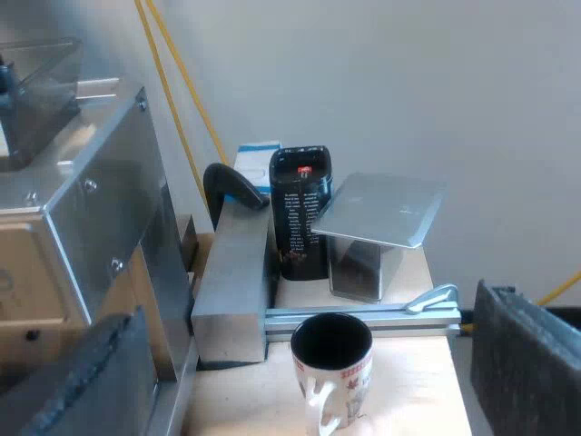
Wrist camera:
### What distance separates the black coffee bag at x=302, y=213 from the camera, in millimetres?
I'd estimate 720 mm.

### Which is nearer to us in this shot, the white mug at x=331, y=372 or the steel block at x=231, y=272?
The nearer one is the white mug.

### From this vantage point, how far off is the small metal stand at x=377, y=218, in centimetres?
Somewhere near 66.5 cm.

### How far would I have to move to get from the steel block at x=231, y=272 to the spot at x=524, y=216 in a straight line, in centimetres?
~91.7 cm

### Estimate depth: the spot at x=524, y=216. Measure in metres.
Roughly 1.346 m from the viewpoint.

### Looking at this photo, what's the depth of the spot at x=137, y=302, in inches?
It's about 20.6 in away.

